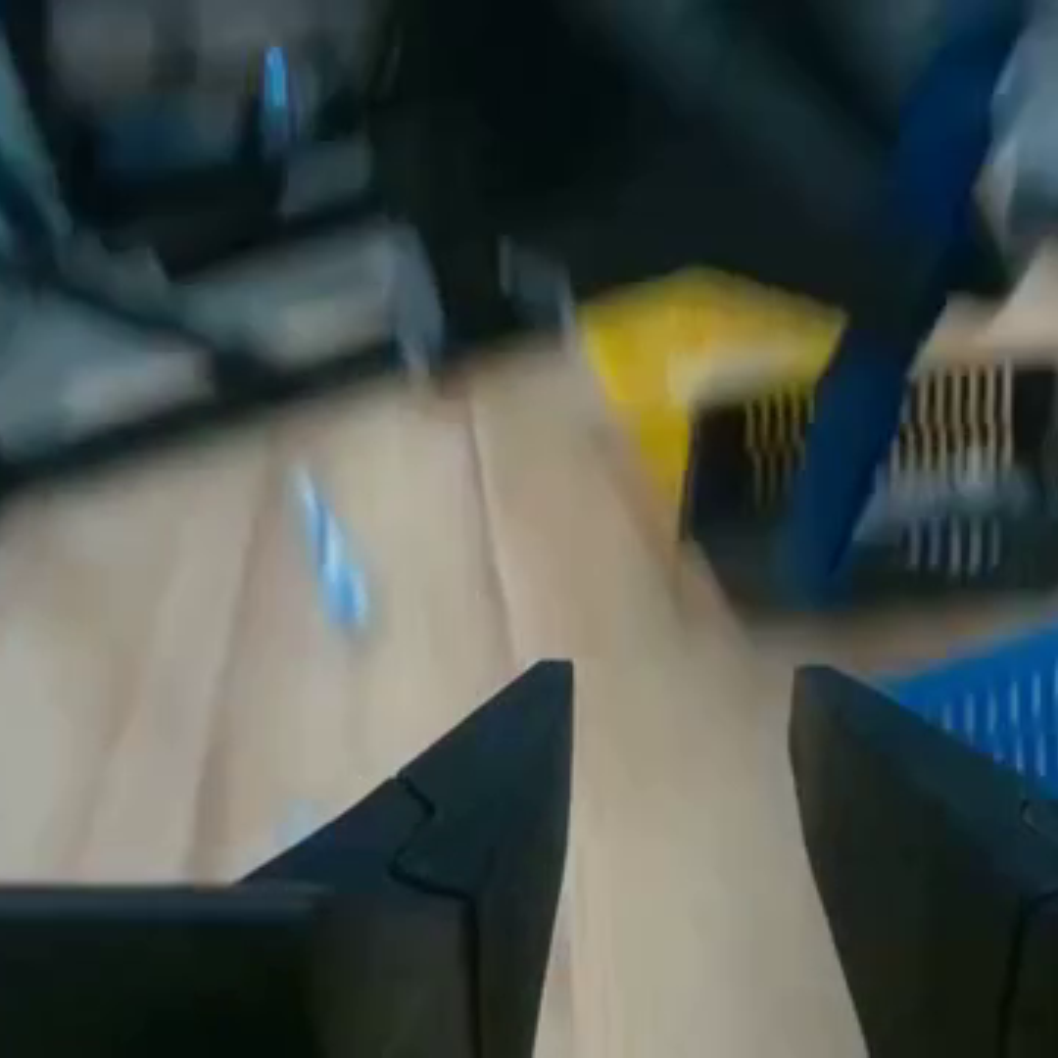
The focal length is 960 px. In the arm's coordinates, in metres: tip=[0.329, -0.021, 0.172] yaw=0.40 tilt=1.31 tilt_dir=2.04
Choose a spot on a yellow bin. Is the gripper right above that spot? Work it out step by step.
Yellow bin: at (697, 339)
Going straight down, the gripper lands: below the image
Gap right in the image ≈ 0.003 m
Gap up in the image ≈ 0.420 m
Image right, in the arm's axes = (cos(yaw), sin(yaw)) = (cos(0.40), sin(0.40)) = (0.921, 0.389)
Image up, in the arm's axes = (-sin(yaw), cos(yaw)) = (-0.389, 0.921)
Move = gap right × image right + gap up × image up = 0.003 × (0.921, 0.389) + 0.420 × (-0.389, 0.921) = (-0.161, 0.388) m
Target = tip + move = (0.329, -0.021) + (-0.161, 0.388) = (0.168, 0.367) m
Length of the move = √((-0.161)² + 0.388²) = 0.420 m
Lined up (within 0.02 m)? 0.420 ≥ 0.02, so no
